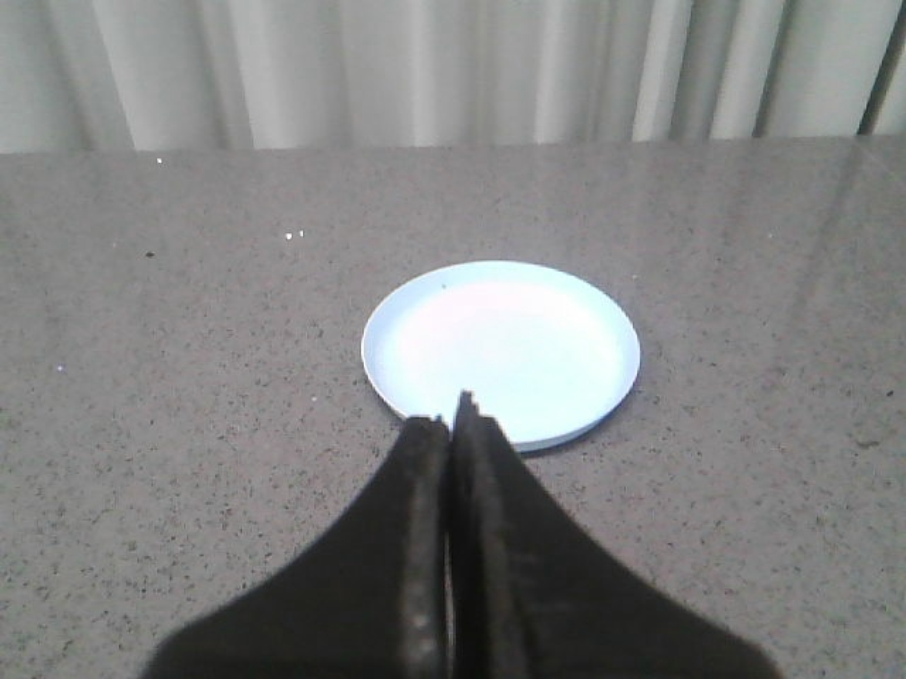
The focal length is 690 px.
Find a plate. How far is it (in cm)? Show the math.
Pixel: (524, 335)
Endpoints: (372, 312), (631, 386)
Size in the image = sqrt((631 - 372)^2 + (386 - 312)^2) = 269 px
Actual size ≈ 18.3 cm
Depth = focal length * actual size / size in the image = 690 * 18.3 / 269 = 46.9 cm
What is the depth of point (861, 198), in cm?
64.2
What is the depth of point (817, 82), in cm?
74.4
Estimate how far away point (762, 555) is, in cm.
35.8
